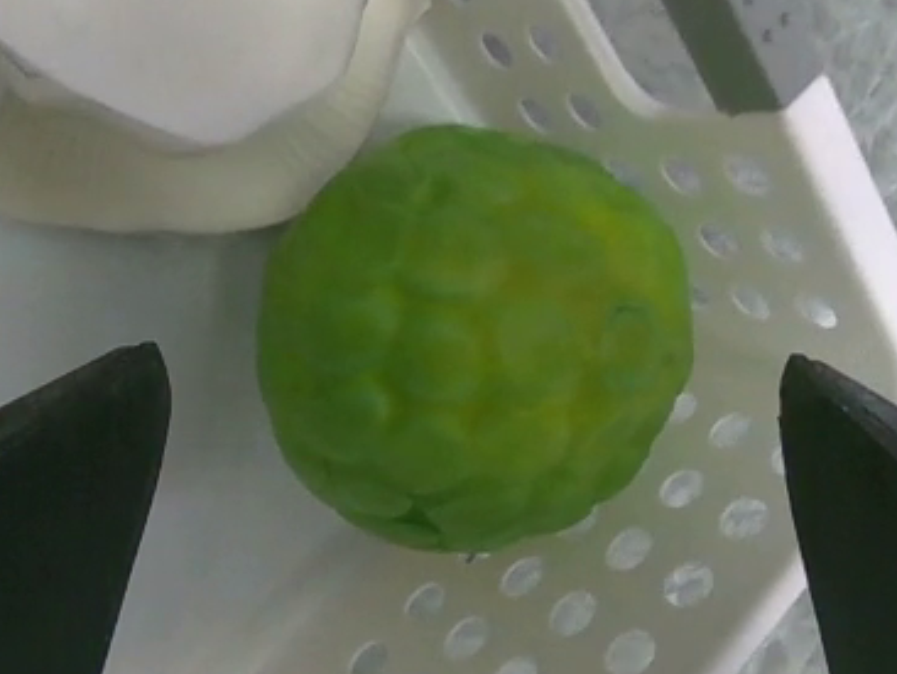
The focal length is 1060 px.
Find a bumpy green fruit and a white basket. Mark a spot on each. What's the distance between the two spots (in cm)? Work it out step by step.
Bumpy green fruit: at (476, 329), depth ≈ 15.2 cm
White basket: at (702, 564), depth ≈ 16.7 cm
Gap in the image plane ≈ 5.2 cm
Depth gap = 16.7 − 15.2 = 1.5 cm
Straight-line distance = √(gap in the image plane² + depth gap²) = √(5.2² + 1.5²) = 5.4 cm
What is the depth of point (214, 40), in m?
0.127
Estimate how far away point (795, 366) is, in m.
0.144
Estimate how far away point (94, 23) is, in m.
0.118
